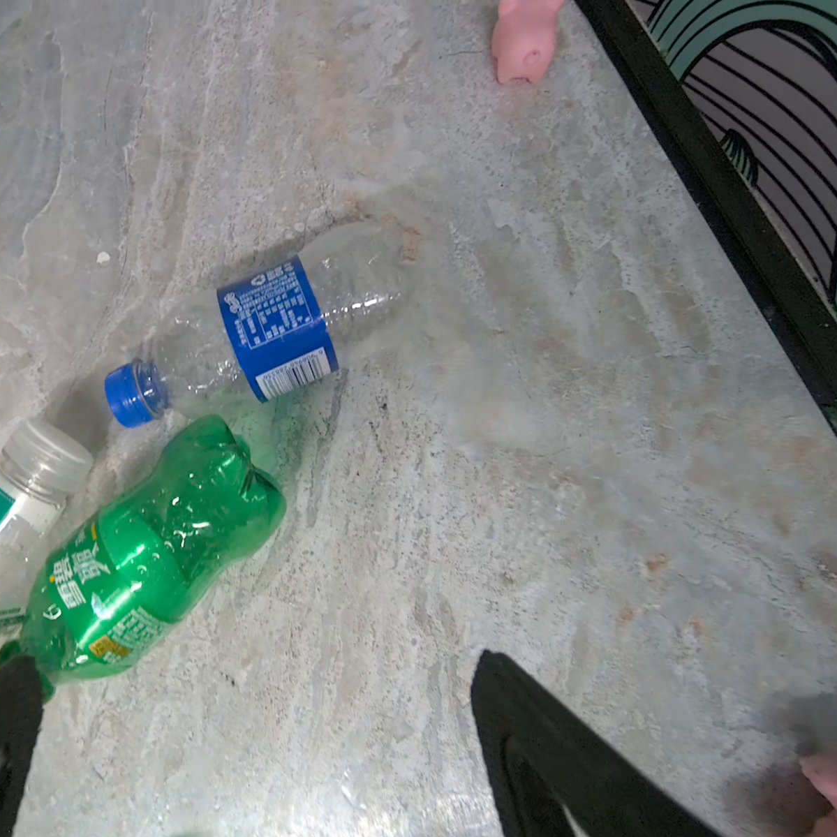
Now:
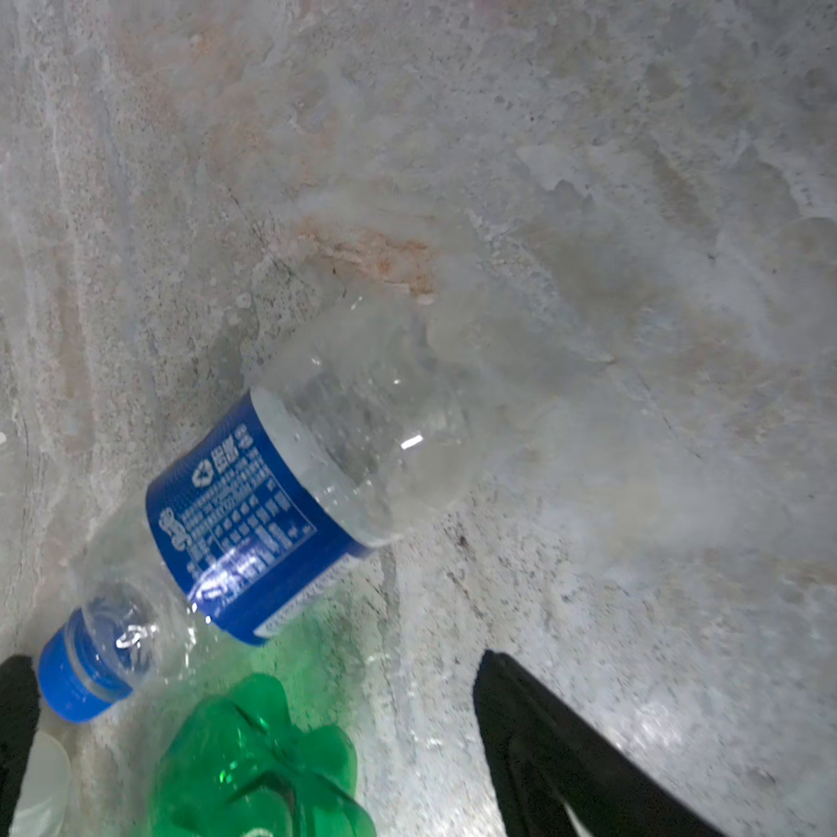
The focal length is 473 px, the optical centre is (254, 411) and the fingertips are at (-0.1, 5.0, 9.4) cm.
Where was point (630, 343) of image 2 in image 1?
[514, 325]
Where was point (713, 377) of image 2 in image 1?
[551, 357]
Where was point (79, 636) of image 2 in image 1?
[140, 367]
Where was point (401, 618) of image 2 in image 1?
[333, 440]
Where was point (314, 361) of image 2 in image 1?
[343, 240]
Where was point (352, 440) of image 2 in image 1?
[347, 287]
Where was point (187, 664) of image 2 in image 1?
[214, 382]
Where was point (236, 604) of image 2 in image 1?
[255, 353]
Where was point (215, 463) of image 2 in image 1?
[267, 276]
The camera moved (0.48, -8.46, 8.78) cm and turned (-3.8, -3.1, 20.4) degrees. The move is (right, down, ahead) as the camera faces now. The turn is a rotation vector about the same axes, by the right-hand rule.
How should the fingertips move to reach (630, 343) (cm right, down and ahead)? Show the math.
In image 1: (514, 325)
Lens distortion: small
With the camera's turn undone = (514, 325) rotated by (3.8, 3.1, -20.4) degrees = (499, 195)
Disparity in y = 195 - 343 = -148 px
Pixels from centre = 195 - 411 = -216 px
Depth = (focal length × move down - pixels from centre × move ahead) / disparity = (473 × (-8.46) - (-216) × 8.78) / (-148) = (-4001.58 - (-1896.48)) / (-148) = -2105.1 / (-148) = 14.2 cm
Right of the camera = (x - centre x) × depth / focal length = (630 - 254) × 14.2 / 473 = 11.3 cm
Down from the camera = (y - centre y) × depth / focal length = (343 - 411) × 14.2 / 473 = -2.0 cm
From the fingertips = (right, down, depth) - fingertips = (11.3, -2.0, 14.2) - (-0.1, 5.0, 9.4) = (11.4, -7.0, 4.8) cm
Between the fingers? no
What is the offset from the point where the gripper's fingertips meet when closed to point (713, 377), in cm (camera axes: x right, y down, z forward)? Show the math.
In image 1: (551, 357)
Lens distortion: small
With the camera's turn undone = (551, 357) rotated by (3.8, 3.1, -20.4) degrees = (547, 212)
Disparity in x = 547 - 713 = -166 px
Pixels from centre = 547 - 254 = 293 px
Depth = (focal length × move right - pixels from centre × move ahead) / disparity = (473 × 0.48 - 293 × 8.78) / (-166) = (227.04 - 2572.54) / (-166) = -2345.5 / (-166) = 14.1 cm
Right of the camera = (x - centre x) × depth / focal length = (713 - 254) × 14.1 / 473 = 13.7 cm
Down from the camera = (y - centre y) × depth / focal length = (377 - 411) × 14.1 / 473 = -1.0 cm
From the fingertips = (right, down, depth) - fingertips = (13.7, -1.0, 14.1) - (-0.1, 5.0, 9.4) = (13.8, -6.0, 4.7) cm
Between the fingers? no
